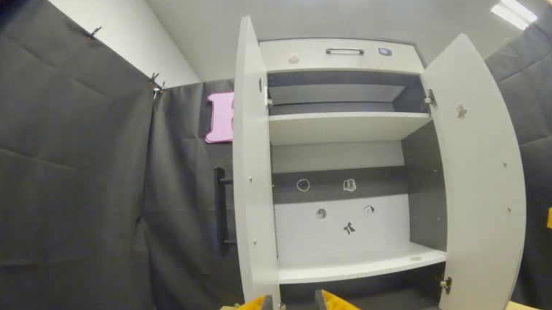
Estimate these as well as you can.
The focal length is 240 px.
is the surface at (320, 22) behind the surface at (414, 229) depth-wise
Yes
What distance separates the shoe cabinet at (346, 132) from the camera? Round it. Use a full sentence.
In camera coordinates, the shoe cabinet at (346, 132) has a depth of 68 cm.
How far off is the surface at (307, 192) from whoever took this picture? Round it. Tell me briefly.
The surface at (307, 192) sits 75 cm from the camera.
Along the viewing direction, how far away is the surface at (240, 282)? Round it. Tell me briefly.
The scene depth at the surface at (240, 282) is 94 cm.
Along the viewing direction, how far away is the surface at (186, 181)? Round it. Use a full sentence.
Along the camera's viewing axis, the surface at (186, 181) is 105 cm out.
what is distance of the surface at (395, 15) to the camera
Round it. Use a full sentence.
The surface at (395, 15) appears at a camera distance of 161 cm.
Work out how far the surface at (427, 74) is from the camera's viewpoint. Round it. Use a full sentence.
From the lens, the surface at (427, 74) is about 56 cm away.
